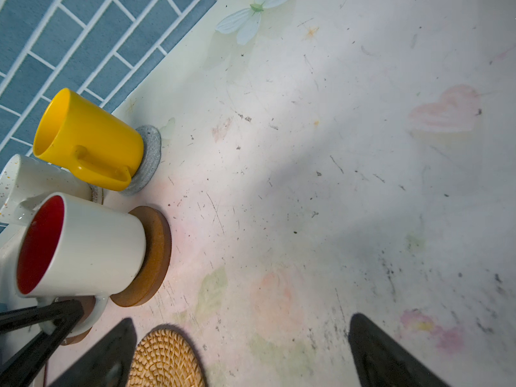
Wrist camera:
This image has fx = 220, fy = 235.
Question: What distance along the pointing axis separates the jaws from the rattan coaster at pixel (163,358)? A rough figure will do.
Answer: 61 mm

Question: From the fingertips, how far forward (along the gripper axis) is the brown disc coaster at pixel (156,254)? A rough figure will do.
Answer: 129 mm

Question: Give the two-axis move, ignoring depth, that centers the gripper on the light blue woven coaster at pixel (152,157). A rough figure will do.
Answer: left 119 mm and up 3 mm

Question: In the wrist view, how should the gripper be shifted to sit in line with the rattan coaster at pixel (163,358)? A rough figure will do.
Answer: left 71 mm and down 129 mm

Question: How much distance separates the camera from the speckled white mug at pixel (22,184)? A rough figure will do.
Answer: 280 mm

Question: How far is the brown disc coaster at pixel (156,254) laterally from where the fingertips are? A rough figure will do.
Answer: left 89 mm

Question: Looking down from my wrist, is the yellow mug at pixel (89,140) off to my left? True or false?
Answer: true

Question: In the direction the fingers point, how far is the light blue woven coaster at pixel (152,157) ahead of the jaws? A rough figure will do.
Answer: 235 mm

